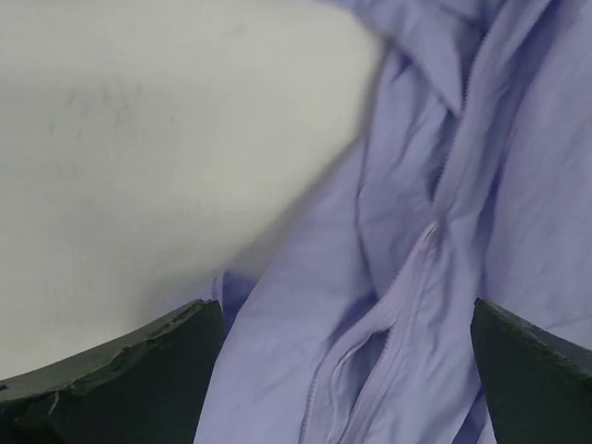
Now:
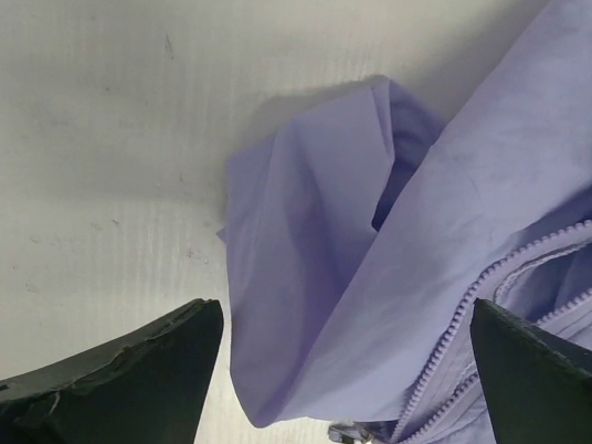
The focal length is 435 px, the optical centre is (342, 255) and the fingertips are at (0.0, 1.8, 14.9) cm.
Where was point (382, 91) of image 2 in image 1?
[219, 280]
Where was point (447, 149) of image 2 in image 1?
[250, 310]
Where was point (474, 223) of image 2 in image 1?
[281, 346]
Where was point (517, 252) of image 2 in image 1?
[328, 352]
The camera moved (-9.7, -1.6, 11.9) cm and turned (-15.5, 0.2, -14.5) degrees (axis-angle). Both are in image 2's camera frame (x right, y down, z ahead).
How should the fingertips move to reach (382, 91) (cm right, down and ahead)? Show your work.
In image 1: (219, 280)
Lens distortion: small
Without the rotation = (219, 280) rotated by (15.5, -0.2, 14.5) degrees = (226, 129)
Disparity in x = 226 - 382 = -156 px
Pixels from centre = 226 - 342 = -116 px
Depth = (focal length * move right - pixels from centre * move ahead) / disparity = (435 * (-9.7) - (-116) * 11.9) / (-156) = (-4219.5 - (-1380.4)) / (-156) = -2839.1 / (-156) = 18.2 cm
Right of the camera = (x - centre x) * depth / focal length = (382 - 342) * 18.2 / 435 = 1.7 cm
Down from the camera = (y - centre y) * depth / focal length = (91 - 255) * 18.2 / 435 = -6.9 cm
From the fingertips = (right, down, depth) - fingertips = (1.7, -6.9, 18.2) - (0.0, 1.8, 14.9) = (1.7, -8.7, 3.3) cm
Is that point where the fingertips would close? no
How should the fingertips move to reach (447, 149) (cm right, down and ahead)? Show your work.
In image 1: (250, 310)
Lens distortion: small
Without the rotation = (250, 310) rotated by (15.5, -0.2, 14.5) degrees = (252, 167)
Disparity in x = 252 - 447 = -195 px
Pixels from centre = 252 - 342 = -90 px
Depth = (focal length * move right - pixels from centre * move ahead) / disparity = (435 * (-9.7) - (-90) * 11.9) / (-195) = (-4219.5 - (-1071)) / (-195) = -3148.5 / (-195) = 16.1 cm
Right of the camera = (x - centre x) * depth / focal length = (447 - 342) * 16.1 / 435 = 3.9 cm
Down from the camera = (y - centre y) * depth / focal length = (149 - 255) * 16.1 / 435 = -3.9 cm
From the fingertips = (right, down, depth) - fingertips = (3.9, -3.9, 16.1) - (0.0, 1.8, 14.9) = (3.9, -5.7, 1.2) cm
Is that point where the fingertips would close? no
